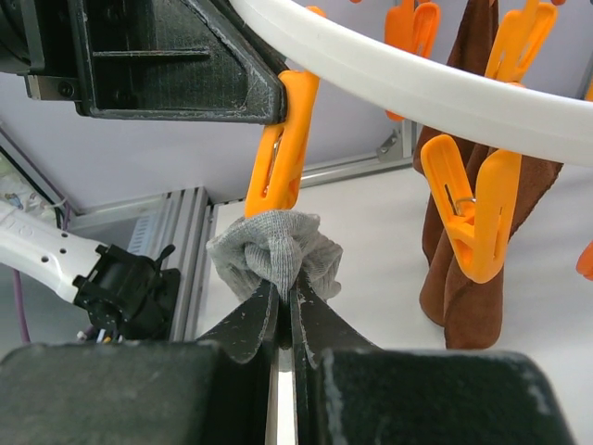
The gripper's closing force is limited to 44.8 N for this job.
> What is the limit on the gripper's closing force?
The closing force is limited to 44.8 N.
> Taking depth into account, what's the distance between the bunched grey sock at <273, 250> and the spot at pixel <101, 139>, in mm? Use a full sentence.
The estimated distance from the spot at pixel <101, 139> to the bunched grey sock at <273, 250> is 652 mm.
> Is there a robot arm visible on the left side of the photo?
Yes, a white and black robot arm can be seen on the left.
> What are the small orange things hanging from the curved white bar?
They are plastic clips, like clothespins.
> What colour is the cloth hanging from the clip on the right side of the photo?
The cloth on the right is brown.
